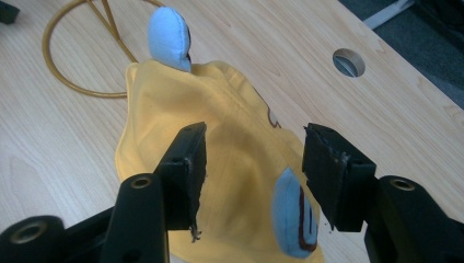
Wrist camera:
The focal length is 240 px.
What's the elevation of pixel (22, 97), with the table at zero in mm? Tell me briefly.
Pixel (22, 97) is 0mm above the table.
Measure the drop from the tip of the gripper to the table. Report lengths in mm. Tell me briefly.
The fingertips are 140mm off the table.
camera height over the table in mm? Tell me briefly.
The camera is 244mm above the table.
